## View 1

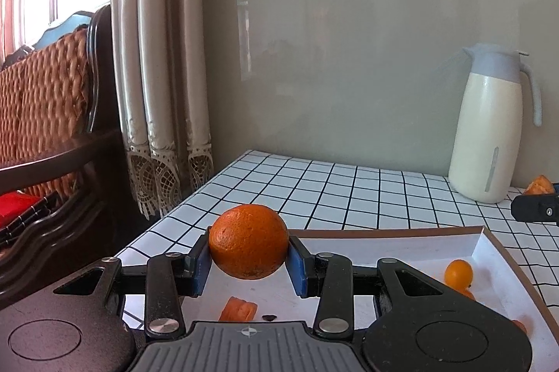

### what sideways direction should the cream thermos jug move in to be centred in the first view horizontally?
left

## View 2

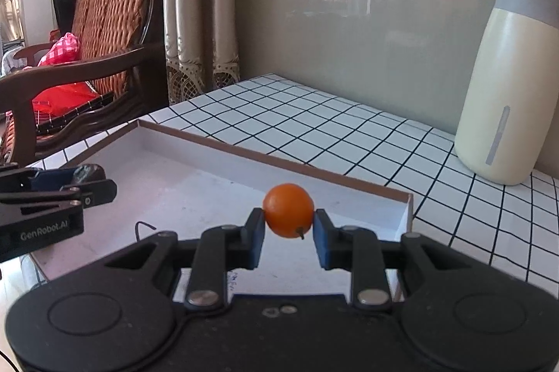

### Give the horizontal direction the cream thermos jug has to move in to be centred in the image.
left

